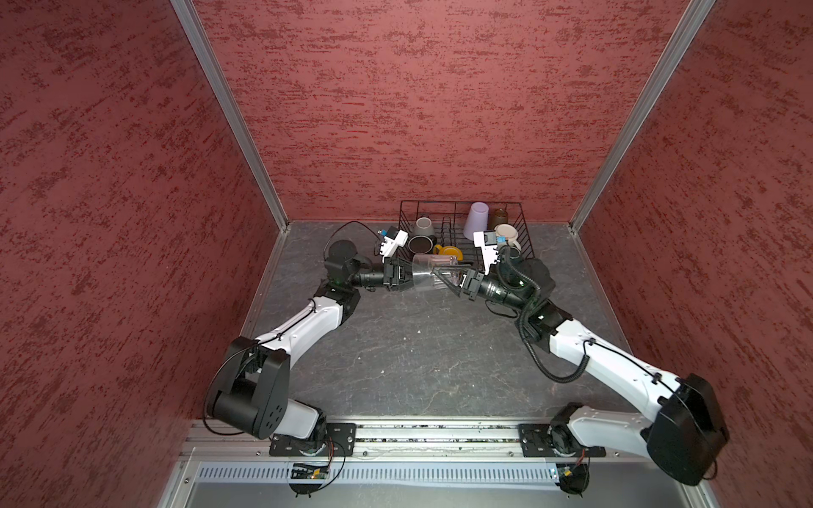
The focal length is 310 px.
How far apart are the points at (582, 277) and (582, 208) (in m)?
0.290
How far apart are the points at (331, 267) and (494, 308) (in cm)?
59.6
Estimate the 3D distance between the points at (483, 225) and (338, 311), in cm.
67.6
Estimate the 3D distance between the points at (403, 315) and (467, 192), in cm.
51.3
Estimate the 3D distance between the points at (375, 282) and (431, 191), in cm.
57.5
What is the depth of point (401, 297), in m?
1.023
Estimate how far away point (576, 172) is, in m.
1.101
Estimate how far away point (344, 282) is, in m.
0.651
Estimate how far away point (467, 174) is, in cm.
109.3
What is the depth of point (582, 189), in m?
1.158
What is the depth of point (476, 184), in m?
1.128
